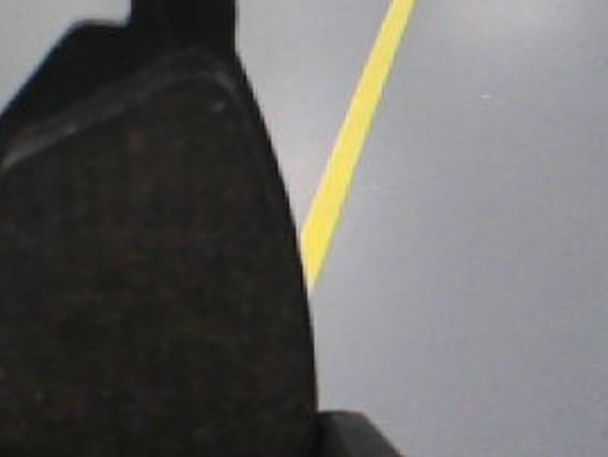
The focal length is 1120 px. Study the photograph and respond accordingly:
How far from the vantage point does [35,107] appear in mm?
114

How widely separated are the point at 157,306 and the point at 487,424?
156.9 centimetres

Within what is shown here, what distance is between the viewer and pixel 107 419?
0.385 feet

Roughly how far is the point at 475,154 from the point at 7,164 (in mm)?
2222

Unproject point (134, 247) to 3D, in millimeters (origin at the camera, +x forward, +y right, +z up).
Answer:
(114, -17, -2)

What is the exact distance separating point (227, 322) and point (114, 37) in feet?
0.106

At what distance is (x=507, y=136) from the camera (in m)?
2.361

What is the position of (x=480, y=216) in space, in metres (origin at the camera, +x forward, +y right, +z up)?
(2.105, 0.318, 0.023)

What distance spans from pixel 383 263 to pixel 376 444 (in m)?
1.869

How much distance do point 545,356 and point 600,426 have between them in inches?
6.41

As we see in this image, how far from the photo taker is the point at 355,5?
300.8cm

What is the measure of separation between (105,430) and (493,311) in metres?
1.777

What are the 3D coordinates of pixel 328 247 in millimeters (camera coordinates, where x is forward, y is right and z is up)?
(2029, 43, -34)

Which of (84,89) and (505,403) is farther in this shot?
(505,403)

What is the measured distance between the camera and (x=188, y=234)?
0.375ft

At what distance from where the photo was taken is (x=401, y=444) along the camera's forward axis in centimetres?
159.9

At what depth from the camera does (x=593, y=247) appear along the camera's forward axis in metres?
2.015

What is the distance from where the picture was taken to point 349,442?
0.387 ft

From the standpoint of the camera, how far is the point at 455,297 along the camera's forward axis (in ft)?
6.228

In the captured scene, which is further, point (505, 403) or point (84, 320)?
point (505, 403)
